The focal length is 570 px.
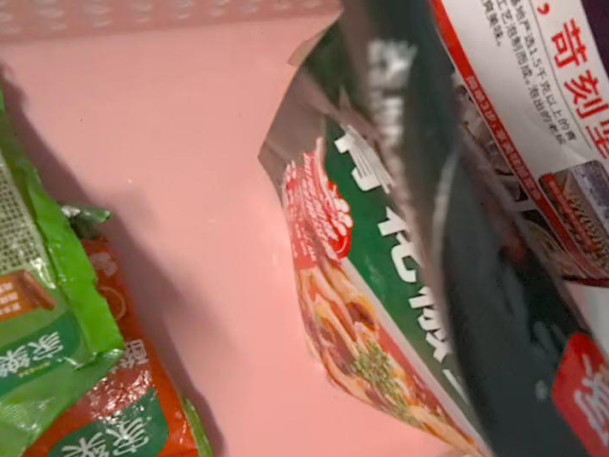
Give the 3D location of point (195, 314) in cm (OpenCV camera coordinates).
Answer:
(-4.6, 3.8, 30.9)

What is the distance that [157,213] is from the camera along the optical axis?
308 millimetres

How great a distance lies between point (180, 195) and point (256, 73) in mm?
68

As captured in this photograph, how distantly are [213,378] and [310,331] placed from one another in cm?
5.5

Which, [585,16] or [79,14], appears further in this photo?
[79,14]

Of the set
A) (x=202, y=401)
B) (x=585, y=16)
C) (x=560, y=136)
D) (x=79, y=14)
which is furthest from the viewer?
(x=202, y=401)

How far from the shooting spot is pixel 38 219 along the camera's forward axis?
27.8 cm

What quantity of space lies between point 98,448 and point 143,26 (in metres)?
0.171

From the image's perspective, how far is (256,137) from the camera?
319 mm

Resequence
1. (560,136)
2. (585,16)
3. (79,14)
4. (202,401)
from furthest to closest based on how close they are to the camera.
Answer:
1. (202,401)
2. (79,14)
3. (560,136)
4. (585,16)

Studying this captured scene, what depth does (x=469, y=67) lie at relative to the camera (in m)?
0.175

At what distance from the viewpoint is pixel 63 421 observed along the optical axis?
0.931 feet

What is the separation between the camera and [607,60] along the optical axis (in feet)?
0.435

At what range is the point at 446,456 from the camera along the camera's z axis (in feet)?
1.060

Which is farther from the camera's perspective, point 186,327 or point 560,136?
point 186,327

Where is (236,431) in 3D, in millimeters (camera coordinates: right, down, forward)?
(-28, 93, 310)

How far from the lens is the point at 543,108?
0.159 m

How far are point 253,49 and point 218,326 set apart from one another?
131 millimetres

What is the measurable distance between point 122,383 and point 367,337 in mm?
136

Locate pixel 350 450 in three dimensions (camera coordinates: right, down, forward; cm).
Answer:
(2.7, 11.2, 32.1)

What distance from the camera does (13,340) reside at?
25.8 cm

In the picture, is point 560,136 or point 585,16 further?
point 560,136

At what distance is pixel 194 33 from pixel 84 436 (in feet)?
0.570
